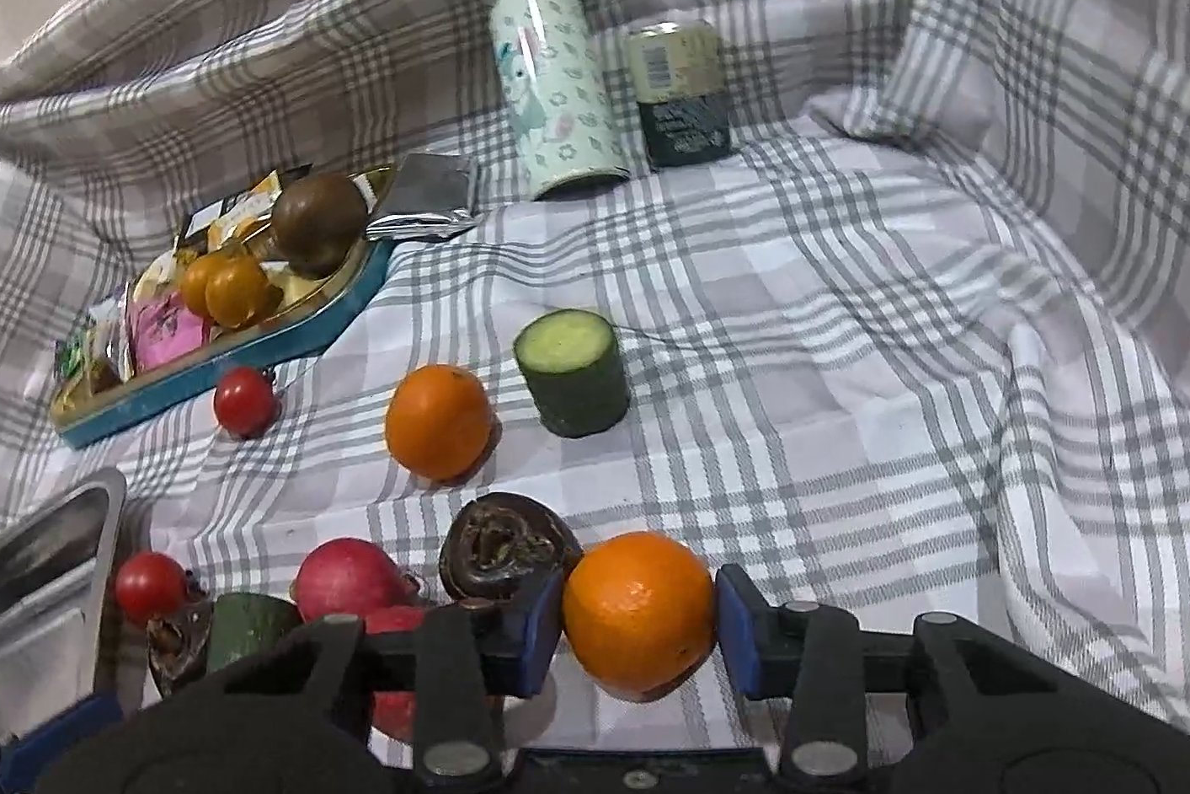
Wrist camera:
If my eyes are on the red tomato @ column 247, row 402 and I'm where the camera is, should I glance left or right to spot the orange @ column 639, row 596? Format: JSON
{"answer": "right"}
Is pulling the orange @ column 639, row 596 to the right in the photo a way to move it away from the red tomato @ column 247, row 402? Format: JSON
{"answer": "yes"}
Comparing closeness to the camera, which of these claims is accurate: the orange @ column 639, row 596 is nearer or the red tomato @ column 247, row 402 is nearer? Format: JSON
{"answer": "the orange is nearer"}
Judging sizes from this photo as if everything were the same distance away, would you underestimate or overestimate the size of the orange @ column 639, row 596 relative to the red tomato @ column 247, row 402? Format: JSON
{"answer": "overestimate"}
